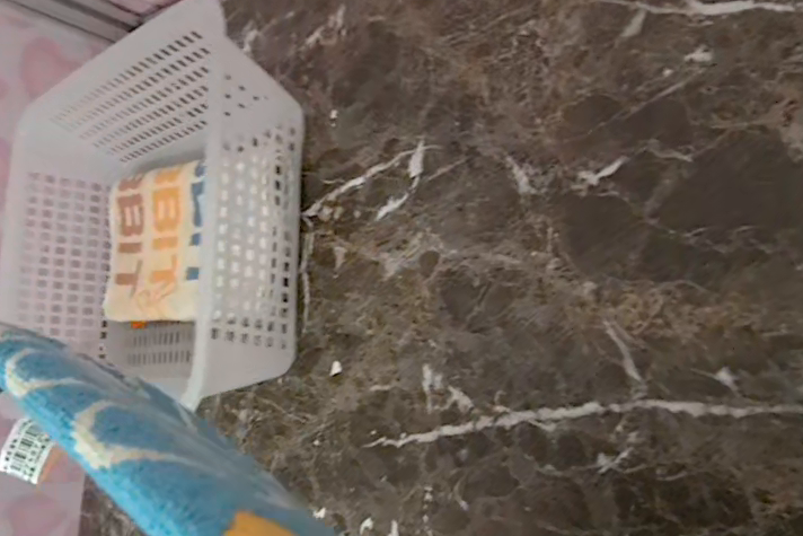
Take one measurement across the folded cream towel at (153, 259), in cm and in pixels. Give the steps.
Actual size ≈ 12.5 cm
Edges: (150, 321), (158, 169)
Size in pixels = √((158 − 150)² + (321 − 169)²) = 152 px
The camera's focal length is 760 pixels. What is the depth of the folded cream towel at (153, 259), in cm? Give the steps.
Depth = focal length × actual size ÷ size in pixels = 760 × 12.5 ÷ 152 = 62.5 cm
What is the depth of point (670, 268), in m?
0.364
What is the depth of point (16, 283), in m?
0.698
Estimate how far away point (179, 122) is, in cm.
63.9
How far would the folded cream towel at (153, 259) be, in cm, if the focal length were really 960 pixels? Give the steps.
Depth = focal length × actual size ÷ size in pixels = 960 × 12.5 ÷ 152 = 78.9 cm
